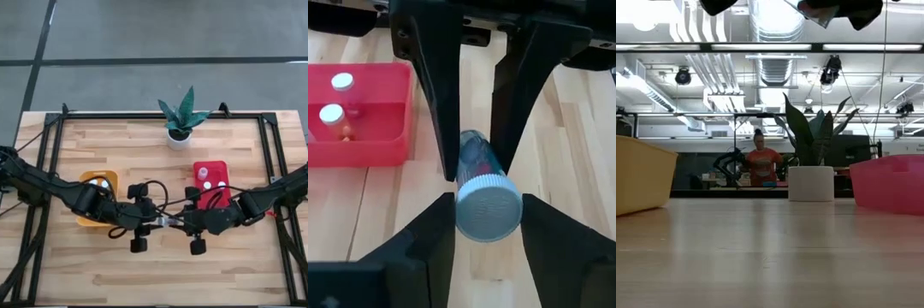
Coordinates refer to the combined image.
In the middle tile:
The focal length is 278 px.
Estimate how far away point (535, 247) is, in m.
0.087
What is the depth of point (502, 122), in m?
0.130
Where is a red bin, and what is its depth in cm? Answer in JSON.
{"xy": [393, 110], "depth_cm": 39.1}
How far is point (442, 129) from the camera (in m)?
0.119
